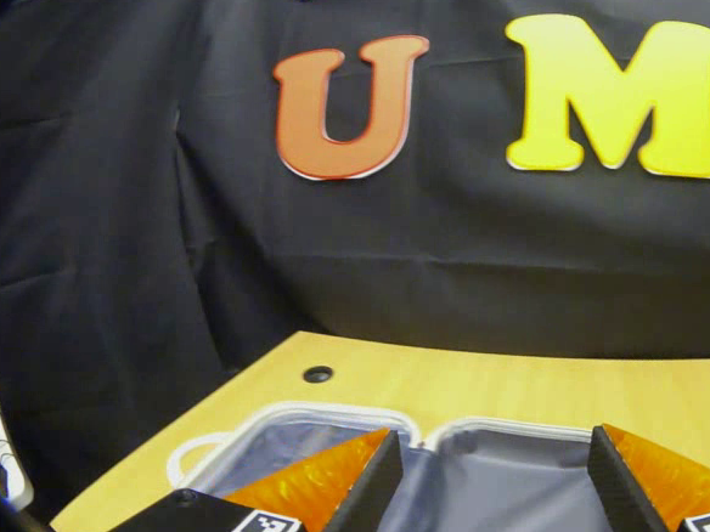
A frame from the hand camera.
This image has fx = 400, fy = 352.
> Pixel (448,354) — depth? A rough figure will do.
65 cm.
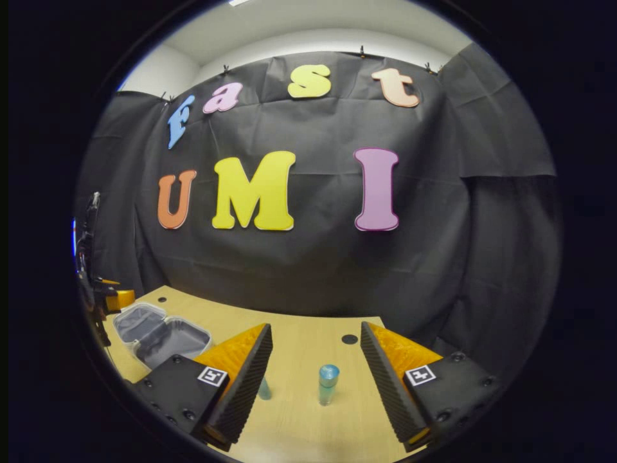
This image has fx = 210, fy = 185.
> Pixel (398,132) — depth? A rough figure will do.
65 cm.
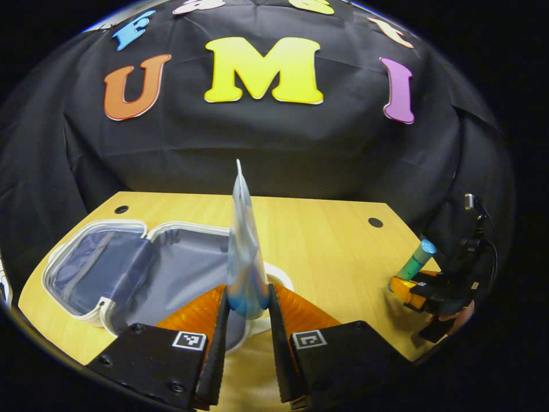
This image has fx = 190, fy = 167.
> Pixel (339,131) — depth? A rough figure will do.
51 cm.
